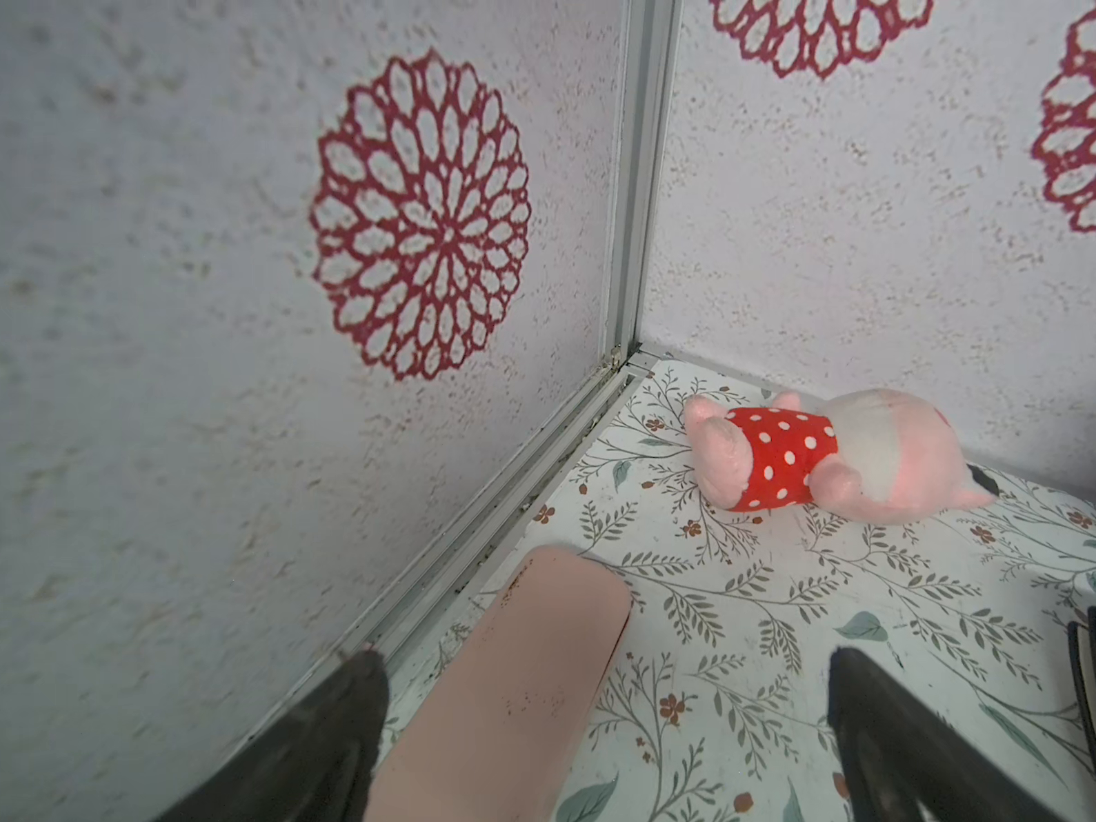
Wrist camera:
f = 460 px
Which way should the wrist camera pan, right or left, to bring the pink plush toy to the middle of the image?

Right.

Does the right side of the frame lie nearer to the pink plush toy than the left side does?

Yes.

